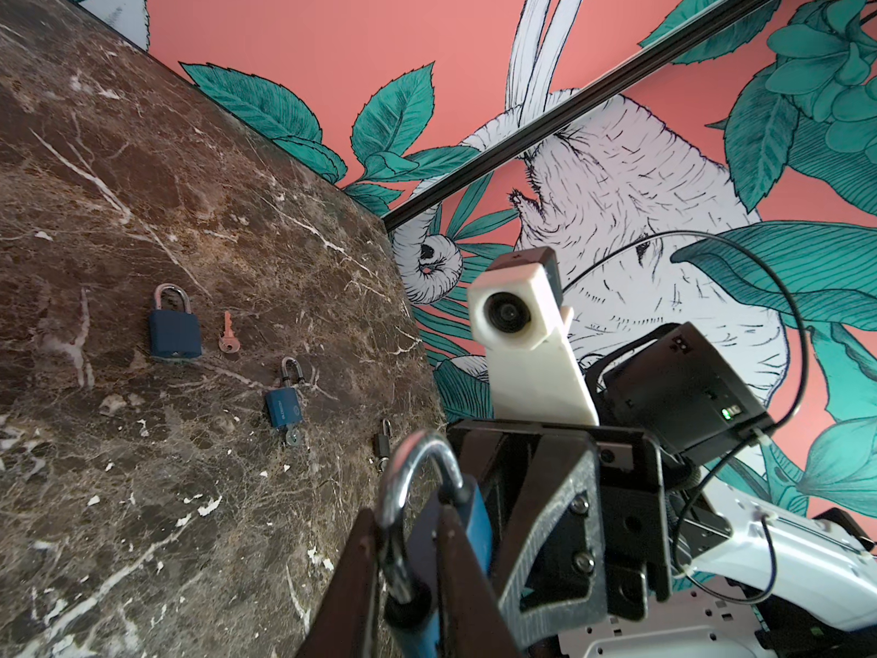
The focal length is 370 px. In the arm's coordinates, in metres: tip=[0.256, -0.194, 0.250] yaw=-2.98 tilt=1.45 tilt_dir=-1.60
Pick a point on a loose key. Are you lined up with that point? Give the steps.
Loose key: pixel (229, 337)
Spot straight below the gripper: left of the image
Error right in the image ≈ 0.029 m
Error up in the image ≈ 0.233 m
Image right, in the arm's axes = (cos(yaw), sin(yaw)) = (cos(-2.98), sin(-2.98)) = (-0.987, -0.161)
Image up, in the arm's axes = (-sin(yaw), cos(yaw)) = (0.161, -0.987)
Move = error right * image right + error up * image up = 0.029 * (-0.987, -0.161) + 0.233 * (0.161, -0.987) = (0.009, -0.235) m
Goal = tip + move = (0.256, -0.194) + (0.009, -0.235) = (0.265, -0.429) m
Length of the move = sqrt(0.009^2 + (-0.235)^2) = 0.235 m
Lined up (within 0.02 m)? 0.235 >= 0.02, so no
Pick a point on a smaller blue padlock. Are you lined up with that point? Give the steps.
Smaller blue padlock: pixel (284, 401)
Spot straight below the gripper: left of the image
Error right in the image ≈ 0.104 m
Error up in the image ≈ 0.206 m
Image right, in the arm's axes = (cos(yaw), sin(yaw)) = (cos(-2.98), sin(-2.98)) = (-0.987, -0.161)
Image up, in the arm's axes = (-sin(yaw), cos(yaw)) = (0.161, -0.987)
Move = error right * image right + error up * image up = 0.104 * (-0.987, -0.161) + 0.206 * (0.161, -0.987) = (-0.069, -0.220) m
Goal = tip + move = (0.256, -0.194) + (-0.069, -0.220) = (0.187, -0.414) m
Length of the move = sqrt((-0.069)^2 + (-0.220)^2) = 0.231 m
Lined up (within 0.02 m)? 0.231 >= 0.02, so no
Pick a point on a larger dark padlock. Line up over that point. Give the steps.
Larger dark padlock: pixel (174, 333)
Spot straight below the gripper: left of the image
Error right in the image ≈ -0.016 m, after correcting for the viewing angle (in raw pixels, the point is right of the landing spot)
Error up in the image ≈ 0.192 m
Image right, in the arm's axes = (cos(yaw), sin(yaw)) = (cos(-2.98), sin(-2.98)) = (-0.987, -0.161)
Image up, in the arm's axes = (-sin(yaw), cos(yaw)) = (0.161, -0.987)
Move = error right * image right + error up * image up = -0.016 * (-0.987, -0.161) + 0.192 * (0.161, -0.987) = (0.047, -0.187) m
Goal = tip + move = (0.256, -0.194) + (0.047, -0.187) = (0.303, -0.381) m
Length of the move = sqrt(0.047^2 + (-0.187)^2) = 0.193 m
Lined up before the move (within 0.02 m)? 0.193 >= 0.02, so no
